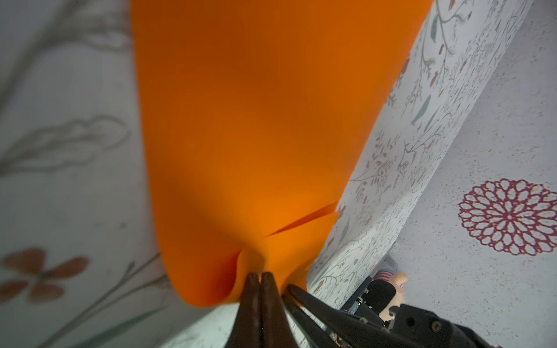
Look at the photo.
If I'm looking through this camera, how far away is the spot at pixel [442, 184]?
Somewhere near 548 mm.
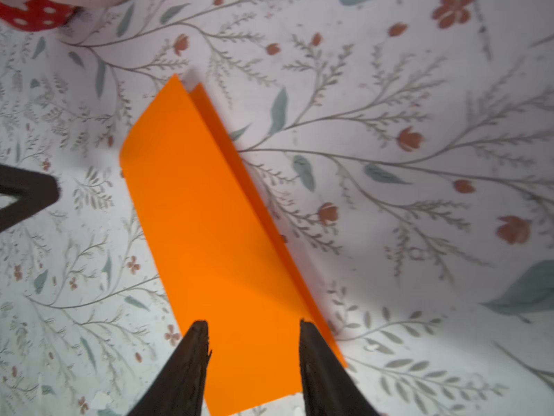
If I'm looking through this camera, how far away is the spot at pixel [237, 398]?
Somewhere near 148 mm.
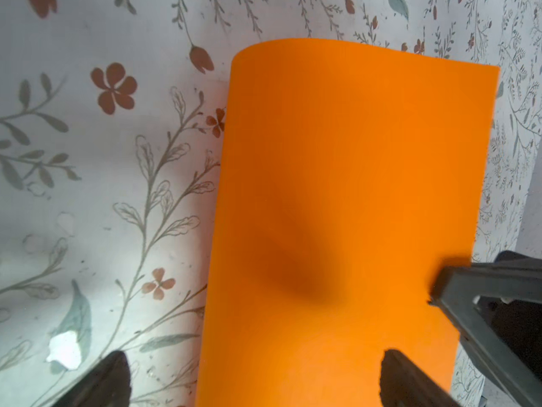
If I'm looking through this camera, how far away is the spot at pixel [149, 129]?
Somewhere near 116 mm.
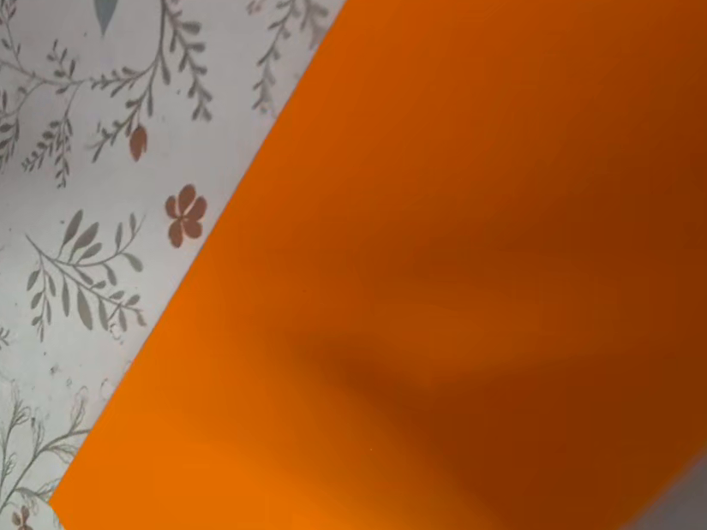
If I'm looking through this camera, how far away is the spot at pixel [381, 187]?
Somewhere near 138 mm.
